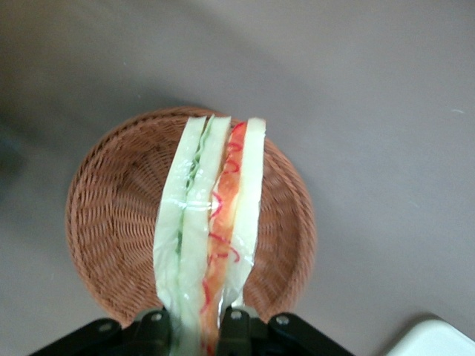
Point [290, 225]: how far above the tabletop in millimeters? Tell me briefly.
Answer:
It's 35 mm up.
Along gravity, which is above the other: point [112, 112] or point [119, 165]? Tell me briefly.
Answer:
Point [119, 165] is higher.
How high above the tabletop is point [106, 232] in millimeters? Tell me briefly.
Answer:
It's 19 mm up.
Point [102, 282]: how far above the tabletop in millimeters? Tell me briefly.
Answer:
It's 41 mm up.
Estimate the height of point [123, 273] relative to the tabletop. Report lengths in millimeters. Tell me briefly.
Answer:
It's 19 mm up.
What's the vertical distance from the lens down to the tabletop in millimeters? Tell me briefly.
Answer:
It's 363 mm up.
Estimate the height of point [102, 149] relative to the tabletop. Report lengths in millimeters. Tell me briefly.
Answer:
It's 57 mm up.
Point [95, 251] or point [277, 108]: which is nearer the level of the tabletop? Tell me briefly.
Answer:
It's point [277, 108].
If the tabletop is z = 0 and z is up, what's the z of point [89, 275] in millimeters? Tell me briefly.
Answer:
Its height is 48 mm.
